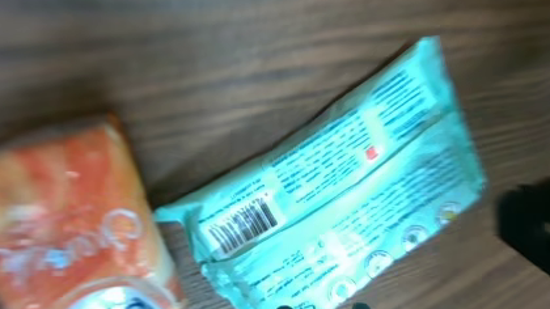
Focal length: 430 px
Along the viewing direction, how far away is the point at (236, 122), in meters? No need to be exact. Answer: 0.17
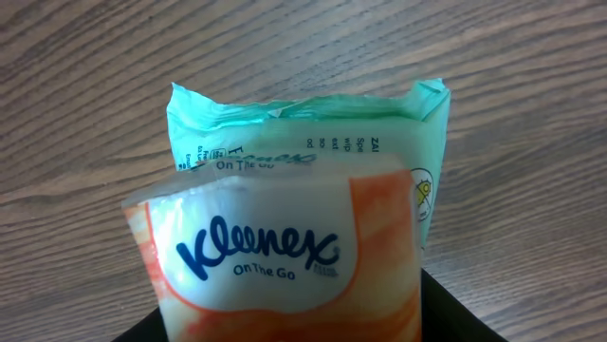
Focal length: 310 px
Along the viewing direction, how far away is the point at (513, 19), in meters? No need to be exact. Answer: 0.17
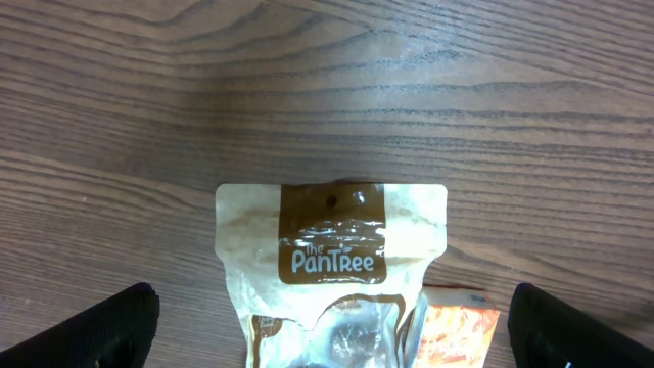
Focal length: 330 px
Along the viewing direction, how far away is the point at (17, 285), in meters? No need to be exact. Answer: 0.25
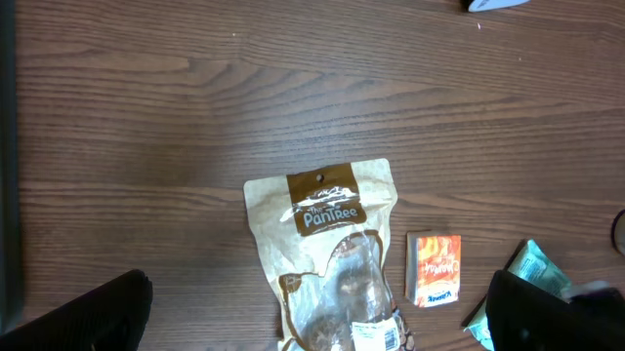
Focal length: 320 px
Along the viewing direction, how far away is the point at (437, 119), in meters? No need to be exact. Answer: 0.35
